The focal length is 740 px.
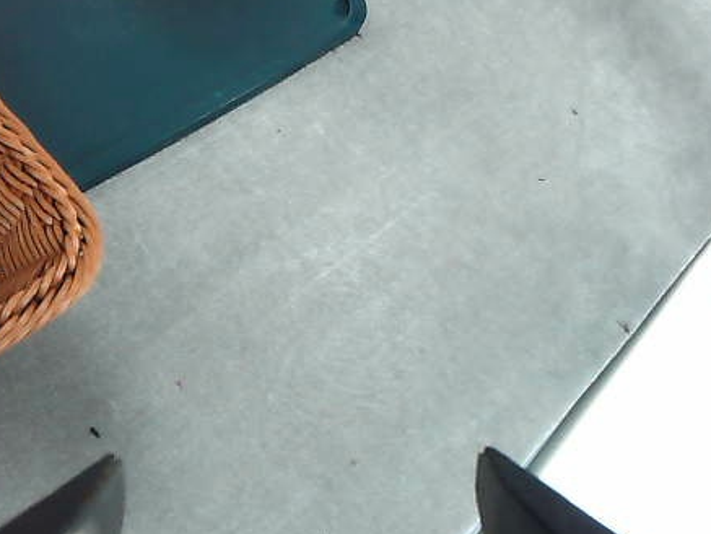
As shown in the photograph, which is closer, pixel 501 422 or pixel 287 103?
pixel 501 422

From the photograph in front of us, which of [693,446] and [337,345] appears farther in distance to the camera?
[693,446]

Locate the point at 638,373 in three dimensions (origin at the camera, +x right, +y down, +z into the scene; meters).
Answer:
(0.168, 0.064, 0.453)

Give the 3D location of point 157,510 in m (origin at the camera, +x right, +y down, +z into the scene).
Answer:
(-0.085, 0.104, 0.307)

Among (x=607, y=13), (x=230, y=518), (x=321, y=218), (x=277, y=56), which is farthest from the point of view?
(x=607, y=13)

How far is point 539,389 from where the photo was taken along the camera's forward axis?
0.418m

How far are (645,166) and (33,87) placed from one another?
1.320 feet

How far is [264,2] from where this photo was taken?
1.482 ft

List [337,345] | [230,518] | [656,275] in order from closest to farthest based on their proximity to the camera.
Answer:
[230,518] < [337,345] < [656,275]

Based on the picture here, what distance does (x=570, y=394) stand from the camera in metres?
0.425

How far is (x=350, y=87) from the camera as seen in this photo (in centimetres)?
45.6

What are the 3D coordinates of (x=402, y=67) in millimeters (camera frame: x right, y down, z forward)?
(30, -127, 482)

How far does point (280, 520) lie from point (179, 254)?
13.6cm

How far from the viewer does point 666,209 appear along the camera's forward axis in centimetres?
52.7

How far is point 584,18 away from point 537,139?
0.457ft

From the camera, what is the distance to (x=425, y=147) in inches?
18.14

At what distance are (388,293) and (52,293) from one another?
0.189m

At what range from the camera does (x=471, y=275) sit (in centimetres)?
43.2

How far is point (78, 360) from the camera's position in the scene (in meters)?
0.320

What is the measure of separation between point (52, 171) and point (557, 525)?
0.818ft

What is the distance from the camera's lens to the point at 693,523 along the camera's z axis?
1.381 feet

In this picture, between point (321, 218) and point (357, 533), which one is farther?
point (321, 218)

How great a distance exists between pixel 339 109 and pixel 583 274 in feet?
0.595
